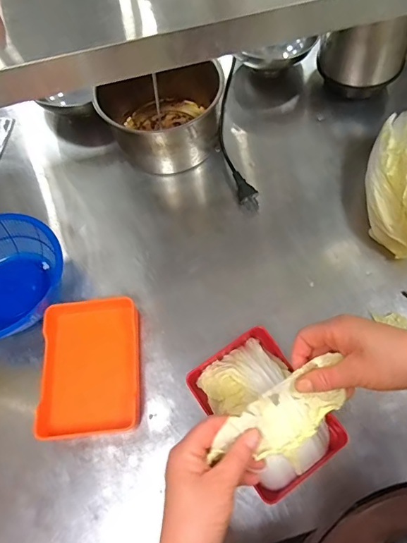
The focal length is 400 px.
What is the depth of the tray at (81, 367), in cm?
50.3
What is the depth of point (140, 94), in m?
0.58
